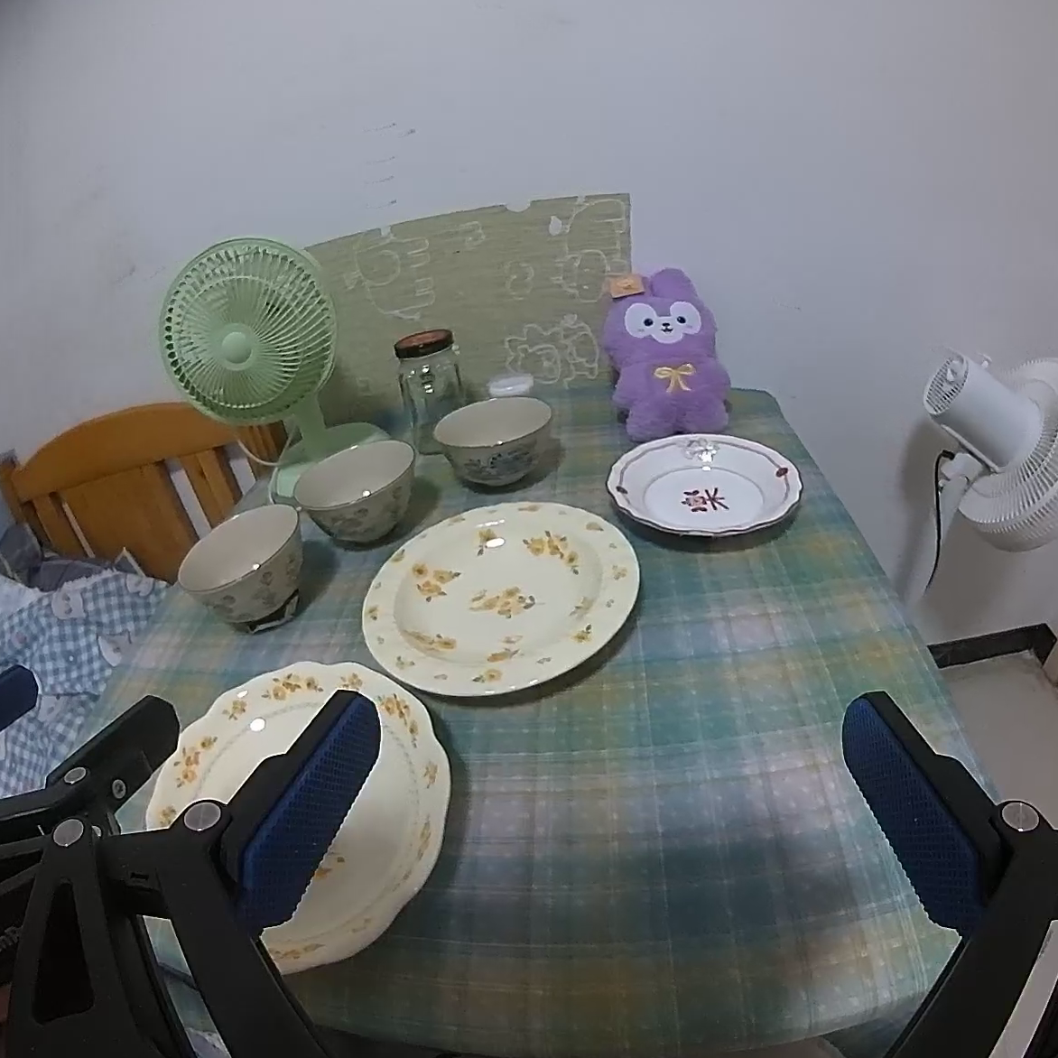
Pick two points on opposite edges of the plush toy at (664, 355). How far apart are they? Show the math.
Real span ≈ 12.2 cm
Endpoints: (613, 366), (716, 345)
Span in the image = √((716 - 613)² + (366 - 345)²) = 105 px
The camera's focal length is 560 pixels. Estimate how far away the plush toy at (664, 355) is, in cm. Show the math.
Depth = focal length × real span / span in the image = 560 × 12.2 / 105 = 65.1 cm
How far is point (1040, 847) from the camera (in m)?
0.053
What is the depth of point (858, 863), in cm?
23.1
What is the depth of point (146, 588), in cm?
78.4
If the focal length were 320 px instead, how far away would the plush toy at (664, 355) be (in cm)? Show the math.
Depth = focal length × real span / span in the image = 320 × 12.2 / 105 = 37.2 cm
